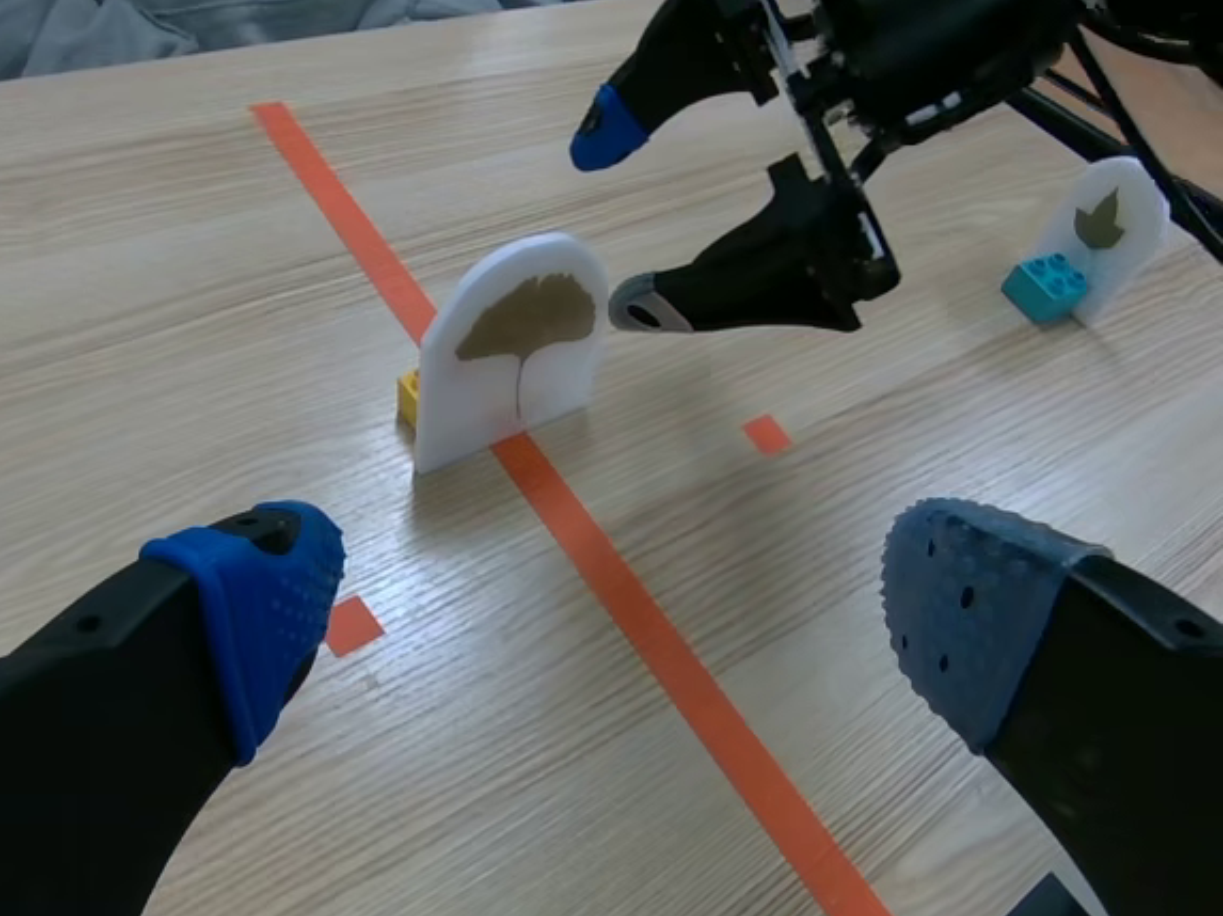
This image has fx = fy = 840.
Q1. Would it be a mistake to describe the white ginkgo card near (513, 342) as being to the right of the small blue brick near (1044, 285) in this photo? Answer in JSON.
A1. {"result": "yes"}

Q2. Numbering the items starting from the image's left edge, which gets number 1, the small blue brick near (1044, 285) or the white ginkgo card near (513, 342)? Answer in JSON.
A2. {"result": "the white ginkgo card"}

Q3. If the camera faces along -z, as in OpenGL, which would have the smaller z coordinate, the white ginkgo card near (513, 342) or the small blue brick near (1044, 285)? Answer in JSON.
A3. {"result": "the small blue brick"}

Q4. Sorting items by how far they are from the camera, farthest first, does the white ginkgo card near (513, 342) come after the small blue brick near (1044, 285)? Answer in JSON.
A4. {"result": "yes"}

